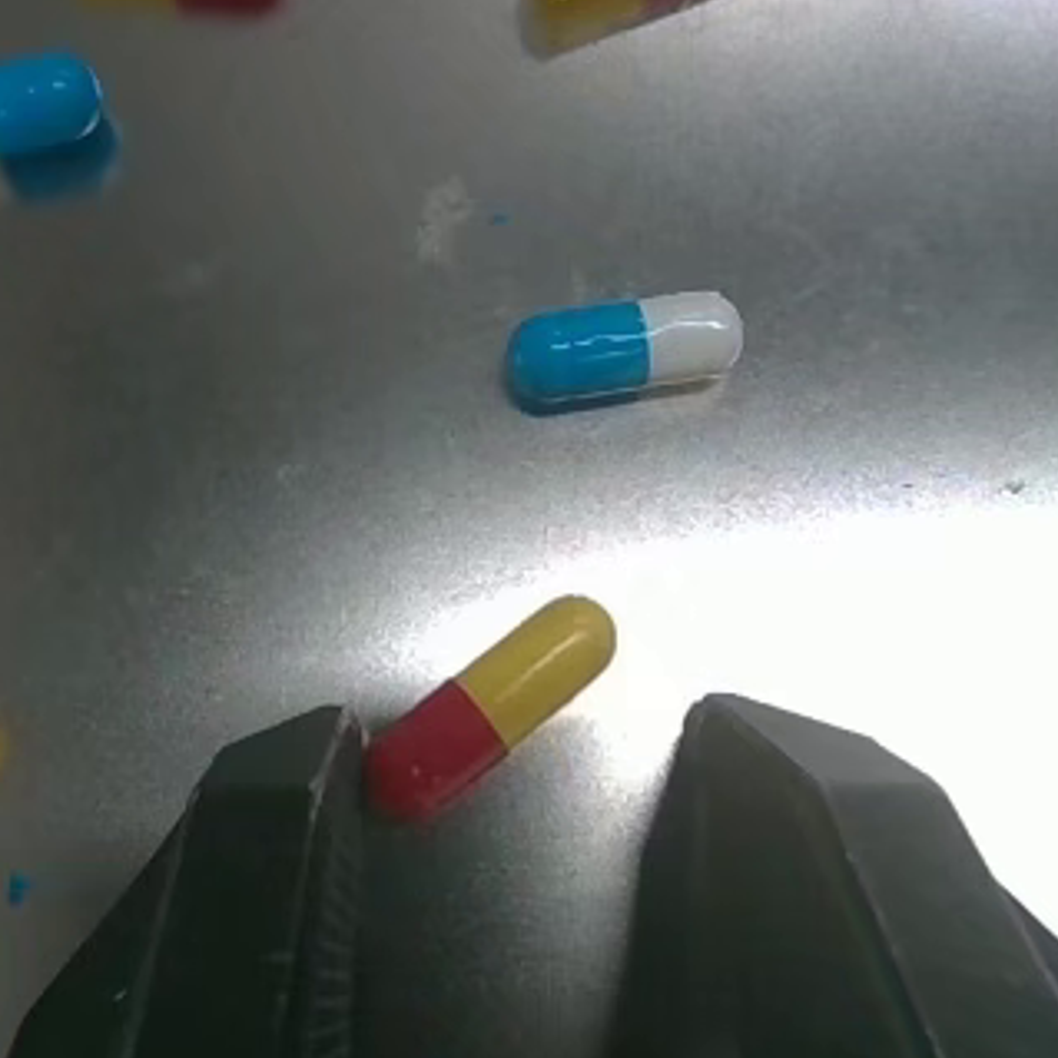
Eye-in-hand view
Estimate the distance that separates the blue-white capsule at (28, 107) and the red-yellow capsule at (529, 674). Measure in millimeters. 64
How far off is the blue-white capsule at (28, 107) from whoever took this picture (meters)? 0.11
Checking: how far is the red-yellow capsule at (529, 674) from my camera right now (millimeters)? 99
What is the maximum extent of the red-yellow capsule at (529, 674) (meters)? 0.02
